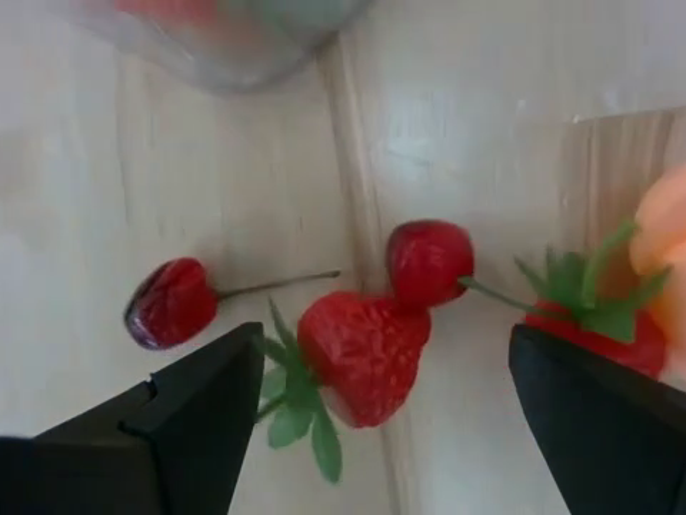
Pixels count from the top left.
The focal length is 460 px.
| the dark cherry at (173, 302) camera distance (centimeters) | 11 |
| distance from camera to the red cherry at (429, 261) (centimeters) | 11 |
| closer to viewer the point at (66, 364) vs the strawberry at (365, 355) | strawberry at (365, 355) |
| spatial distance the point at (35, 26) to the dark cherry at (173, 302) (centimeters) | 9 |
| farther object (the point at (629, 100) | the point at (530, 417)) | point at (629, 100) |
| range to the point at (525, 25) (centimeters) | 12 |
| measured depth of the point at (35, 26) (centimeters) | 13 |
| d_depth(the point at (509, 86), the point at (590, 485)) (centimeters) | 5 |
